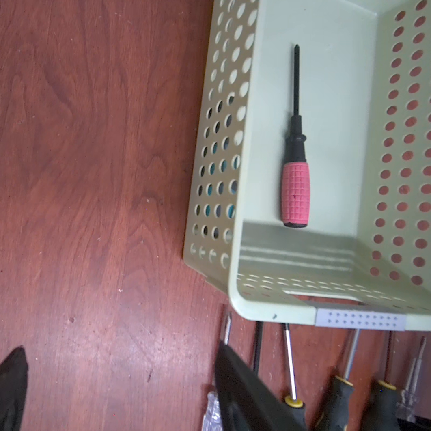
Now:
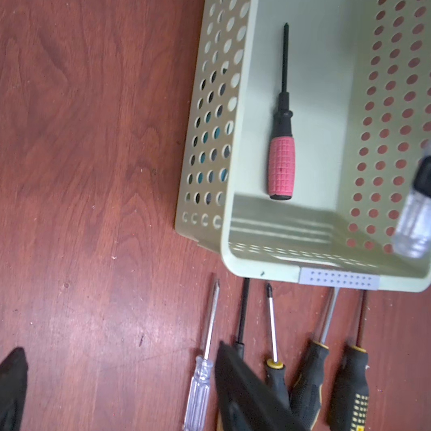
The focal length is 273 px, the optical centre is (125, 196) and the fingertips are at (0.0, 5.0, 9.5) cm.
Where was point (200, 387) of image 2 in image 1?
[212, 426]
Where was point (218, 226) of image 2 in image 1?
[225, 264]
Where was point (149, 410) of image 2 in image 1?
out of view
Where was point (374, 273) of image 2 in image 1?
[400, 312]
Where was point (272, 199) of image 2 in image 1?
[286, 226]
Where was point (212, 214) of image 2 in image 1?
[219, 251]
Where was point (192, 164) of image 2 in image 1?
[199, 194]
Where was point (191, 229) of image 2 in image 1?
[199, 263]
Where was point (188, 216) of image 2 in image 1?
[196, 249]
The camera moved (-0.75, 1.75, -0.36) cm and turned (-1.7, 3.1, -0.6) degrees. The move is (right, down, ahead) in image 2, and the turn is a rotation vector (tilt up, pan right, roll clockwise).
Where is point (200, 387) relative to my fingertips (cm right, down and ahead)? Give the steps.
In image 1: (212, 426)
Lens distortion: small
With the camera's turn undone = (212, 426) rotated by (1.7, -3.1, 0.6) degrees = (192, 410)
Disparity in y = 410 - 387 = 23 px
Pixels from centre = 410 - 196 = 214 px
Depth = (focal length × move down - pixels from centre × move ahead) / disparity = (273 × 1.75 - 214 × (-0.36)) / 23 = (477.75 - (-77.04)) / 23 = 554.79 / 23 = 24.1 cm
Right of the camera ≈ 6.6 cm
Down from the camera ≈ 15.8 cm
Offset = (right, down, depth) - fingertips = (6.6, 15.8, 24.1) - (0.0, 5.0, 9.5) = (6.6, 10.8, 14.6) cm
Between the fingers? no
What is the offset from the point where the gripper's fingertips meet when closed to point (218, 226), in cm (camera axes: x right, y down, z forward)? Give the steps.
In image 1: (225, 264)
Lens distortion: small
With the camera's turn undone = (225, 264) rotated by (1.7, -3.1, 0.6) degrees = (207, 255)
Disparity in y = 255 - 226 = 29 px
Pixels from centre = 255 - 196 = 59 px
Depth = (focal length × move down - pixels from centre × move ahead) / disparity = (273 × 1.75 - 59 × (-0.36)) / 29 = (477.75 - (-21.24)) / 29 = 498.99 / 29 = 17.2 cm
Right of the camera = (x - centre x) × depth / focal length = (218 - 125) × 17.2 / 273 = 5.9 cm
Down from the camera = (y - centre y) × depth / focal length = (226 - 196) × 17.2 / 273 = 1.9 cm
Offset = (right, down, depth) - fingertips = (5.9, 1.9, 17.2) - (0.0, 5.0, 9.5) = (5.9, -3.1, 7.7) cm
Between the fingers? no
